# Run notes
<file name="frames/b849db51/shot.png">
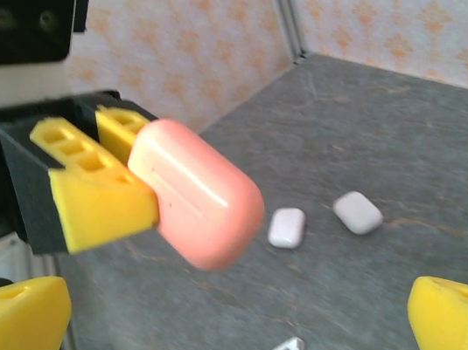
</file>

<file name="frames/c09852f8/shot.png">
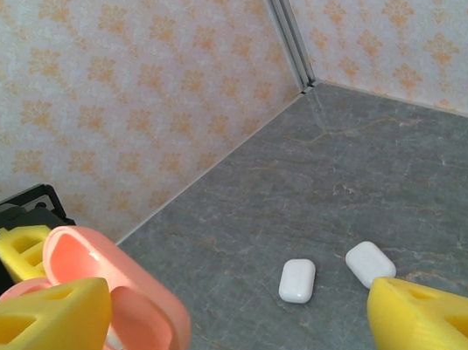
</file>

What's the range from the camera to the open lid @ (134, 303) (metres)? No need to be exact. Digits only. 0.10
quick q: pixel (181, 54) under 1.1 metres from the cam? Yes.
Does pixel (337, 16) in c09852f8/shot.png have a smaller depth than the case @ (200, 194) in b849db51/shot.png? No.
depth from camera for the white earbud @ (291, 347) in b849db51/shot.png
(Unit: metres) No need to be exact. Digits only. 0.36
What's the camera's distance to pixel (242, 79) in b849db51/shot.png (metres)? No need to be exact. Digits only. 0.85
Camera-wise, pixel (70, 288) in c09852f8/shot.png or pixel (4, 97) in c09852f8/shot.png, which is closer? pixel (70, 288) in c09852f8/shot.png
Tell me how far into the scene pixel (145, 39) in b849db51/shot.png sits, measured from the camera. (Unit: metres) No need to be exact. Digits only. 0.69
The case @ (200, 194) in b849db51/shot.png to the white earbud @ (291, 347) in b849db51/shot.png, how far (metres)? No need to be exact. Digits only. 0.31
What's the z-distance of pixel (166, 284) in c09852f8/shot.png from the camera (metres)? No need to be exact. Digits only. 0.57
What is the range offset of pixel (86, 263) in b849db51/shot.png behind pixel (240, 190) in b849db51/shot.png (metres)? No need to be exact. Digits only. 0.47
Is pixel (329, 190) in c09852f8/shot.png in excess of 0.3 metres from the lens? Yes.
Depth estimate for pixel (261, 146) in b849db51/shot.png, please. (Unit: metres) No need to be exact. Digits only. 0.64
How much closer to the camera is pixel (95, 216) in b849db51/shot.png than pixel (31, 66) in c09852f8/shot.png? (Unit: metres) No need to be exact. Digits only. 0.46
